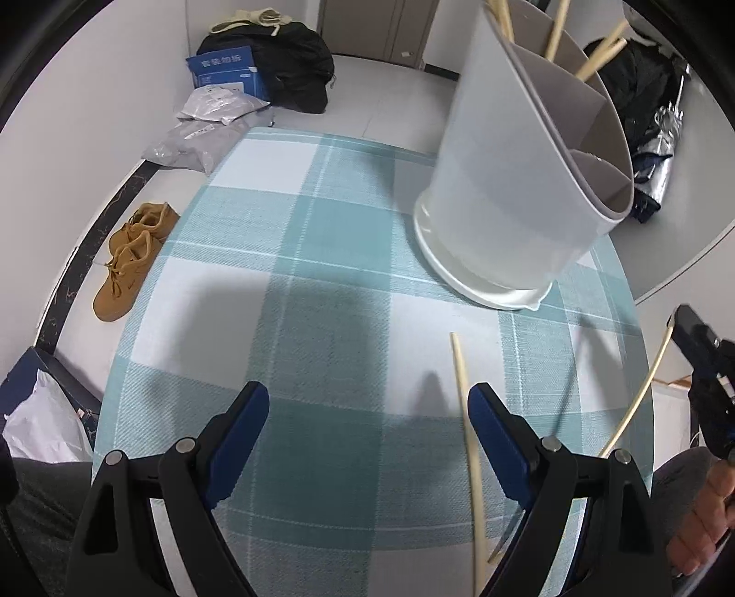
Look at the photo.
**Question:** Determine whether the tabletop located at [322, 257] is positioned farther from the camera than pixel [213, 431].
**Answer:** Yes

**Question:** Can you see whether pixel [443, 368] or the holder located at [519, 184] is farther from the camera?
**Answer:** Pixel [443, 368] is further away.

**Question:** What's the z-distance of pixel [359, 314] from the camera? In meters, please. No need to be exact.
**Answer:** Pixel [359, 314] sits about 0.16 meters away.

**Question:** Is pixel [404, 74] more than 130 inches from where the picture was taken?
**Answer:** No

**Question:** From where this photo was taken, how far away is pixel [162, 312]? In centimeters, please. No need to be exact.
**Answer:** It's about 14 centimeters away.

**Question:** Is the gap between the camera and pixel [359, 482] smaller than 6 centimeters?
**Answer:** No

